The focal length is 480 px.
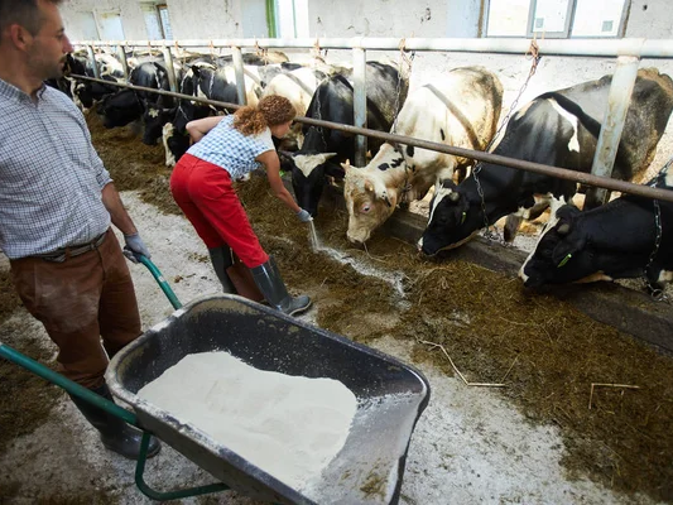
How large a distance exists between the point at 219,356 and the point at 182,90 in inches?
297

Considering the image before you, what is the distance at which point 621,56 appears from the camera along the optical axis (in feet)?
10.2

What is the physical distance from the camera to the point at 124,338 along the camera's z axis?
8.30 feet

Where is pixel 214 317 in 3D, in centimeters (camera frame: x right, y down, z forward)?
(-63, 33, 249)

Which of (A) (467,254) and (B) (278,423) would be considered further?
(A) (467,254)

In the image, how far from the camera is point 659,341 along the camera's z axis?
9.69ft

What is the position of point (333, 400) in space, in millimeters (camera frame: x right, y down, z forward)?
(-11, 677, 2191)

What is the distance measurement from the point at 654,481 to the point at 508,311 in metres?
1.38

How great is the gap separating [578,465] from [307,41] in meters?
5.17

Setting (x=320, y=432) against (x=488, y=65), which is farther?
(x=488, y=65)

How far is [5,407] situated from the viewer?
291 centimetres

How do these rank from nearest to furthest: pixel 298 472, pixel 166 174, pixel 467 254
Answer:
pixel 298 472 < pixel 467 254 < pixel 166 174

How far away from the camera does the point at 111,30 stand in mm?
18893

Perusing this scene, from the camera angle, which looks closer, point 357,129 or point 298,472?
point 298,472

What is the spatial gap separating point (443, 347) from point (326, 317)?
919 mm

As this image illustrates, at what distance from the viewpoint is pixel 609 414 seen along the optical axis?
2.59m

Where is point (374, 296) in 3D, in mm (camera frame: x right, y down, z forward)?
(306, 350, 3844)

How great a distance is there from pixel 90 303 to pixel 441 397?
1.97 m

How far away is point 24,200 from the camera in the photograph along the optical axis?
187 cm

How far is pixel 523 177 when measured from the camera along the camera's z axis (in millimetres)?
4240

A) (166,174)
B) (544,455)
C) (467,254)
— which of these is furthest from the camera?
(166,174)

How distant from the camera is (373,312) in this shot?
3.69 m

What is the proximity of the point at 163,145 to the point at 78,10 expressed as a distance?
51.7 ft
